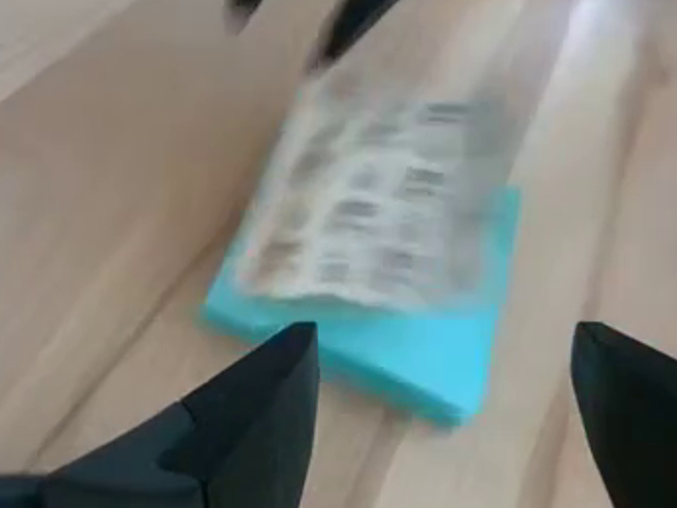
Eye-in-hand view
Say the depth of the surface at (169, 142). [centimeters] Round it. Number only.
19

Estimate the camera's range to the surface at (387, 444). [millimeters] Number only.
168

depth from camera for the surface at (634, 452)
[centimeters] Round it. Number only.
8

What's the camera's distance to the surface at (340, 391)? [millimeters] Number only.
171

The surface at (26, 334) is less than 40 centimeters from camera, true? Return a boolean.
True

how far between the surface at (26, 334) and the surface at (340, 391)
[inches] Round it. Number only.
3

